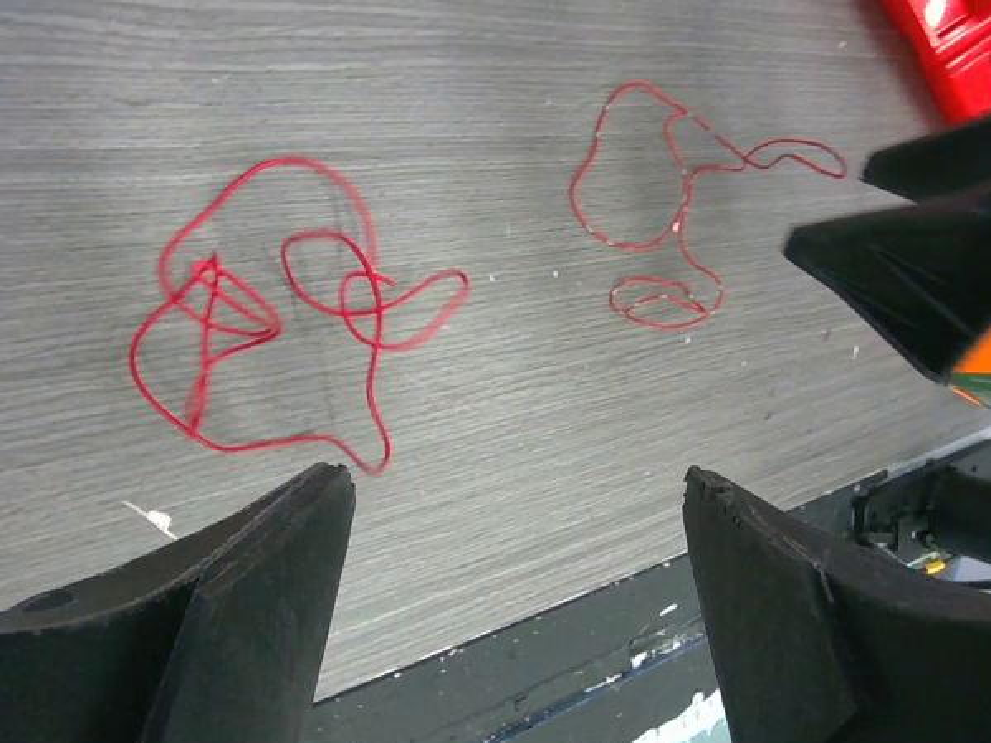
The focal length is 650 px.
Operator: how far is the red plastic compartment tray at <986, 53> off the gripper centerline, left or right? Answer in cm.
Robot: Right 28.0 cm.
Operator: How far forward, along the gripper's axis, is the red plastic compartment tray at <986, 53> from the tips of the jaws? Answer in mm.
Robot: 324 mm.
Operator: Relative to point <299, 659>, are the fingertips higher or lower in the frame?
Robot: Higher.
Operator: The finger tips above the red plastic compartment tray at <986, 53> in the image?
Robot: No.
